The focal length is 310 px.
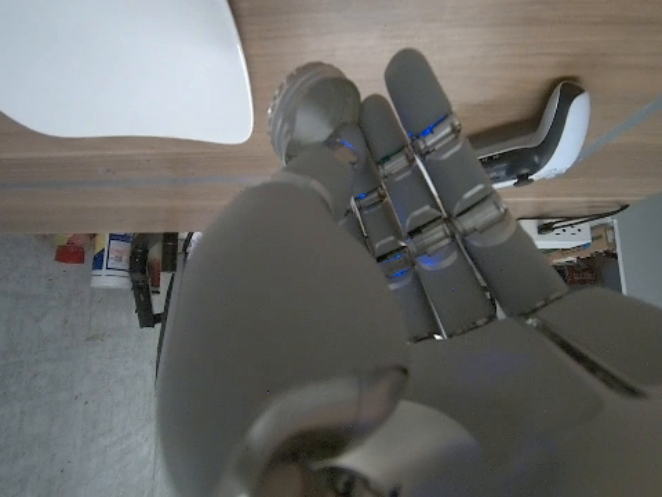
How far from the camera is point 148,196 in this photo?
0.44 m

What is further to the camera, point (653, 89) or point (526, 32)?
point (653, 89)

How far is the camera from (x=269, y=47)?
0.22 m

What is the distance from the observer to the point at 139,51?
0.680ft

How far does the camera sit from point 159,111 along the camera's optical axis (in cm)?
25.8

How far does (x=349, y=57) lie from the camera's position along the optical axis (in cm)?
22.6

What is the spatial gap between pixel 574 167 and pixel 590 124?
100mm

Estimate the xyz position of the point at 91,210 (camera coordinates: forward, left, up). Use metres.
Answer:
(0.493, 0.375, 0.053)

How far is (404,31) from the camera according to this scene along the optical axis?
8.13 inches

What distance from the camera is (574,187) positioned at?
0.43m

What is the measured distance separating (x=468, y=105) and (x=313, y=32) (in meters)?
0.15

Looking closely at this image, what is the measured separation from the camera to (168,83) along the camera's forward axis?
0.23 metres

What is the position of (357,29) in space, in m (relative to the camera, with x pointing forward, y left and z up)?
(0.205, -0.018, 0.130)

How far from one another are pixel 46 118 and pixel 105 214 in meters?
0.29

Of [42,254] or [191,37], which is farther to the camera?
[42,254]

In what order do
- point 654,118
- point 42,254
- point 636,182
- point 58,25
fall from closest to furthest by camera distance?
point 58,25
point 654,118
point 636,182
point 42,254

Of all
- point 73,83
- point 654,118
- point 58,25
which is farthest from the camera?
point 654,118

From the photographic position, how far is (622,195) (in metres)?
0.46

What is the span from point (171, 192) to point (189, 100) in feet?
0.69

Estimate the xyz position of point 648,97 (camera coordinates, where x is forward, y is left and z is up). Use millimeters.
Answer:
(261, -272, 118)

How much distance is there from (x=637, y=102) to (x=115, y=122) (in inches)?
17.81

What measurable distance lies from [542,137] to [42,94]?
1.332ft

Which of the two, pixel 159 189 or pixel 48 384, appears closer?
pixel 159 189
